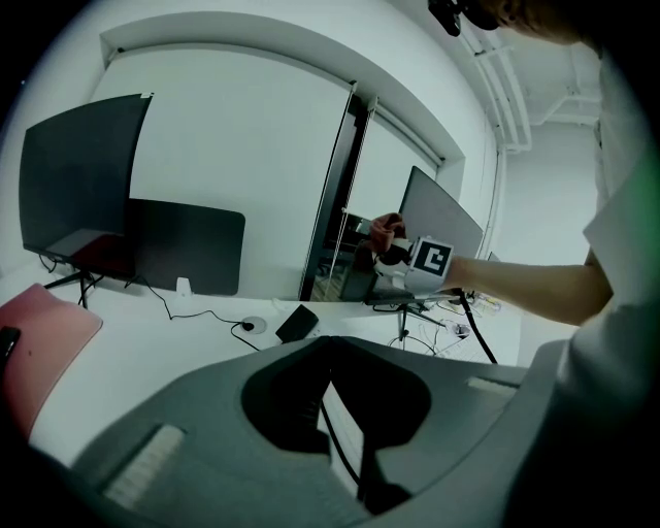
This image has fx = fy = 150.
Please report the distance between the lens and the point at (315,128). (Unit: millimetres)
521 millimetres

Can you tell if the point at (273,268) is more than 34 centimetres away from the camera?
yes

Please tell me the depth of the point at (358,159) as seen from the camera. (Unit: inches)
26.8 inches

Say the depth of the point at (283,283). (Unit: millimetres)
686 millimetres

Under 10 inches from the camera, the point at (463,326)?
no

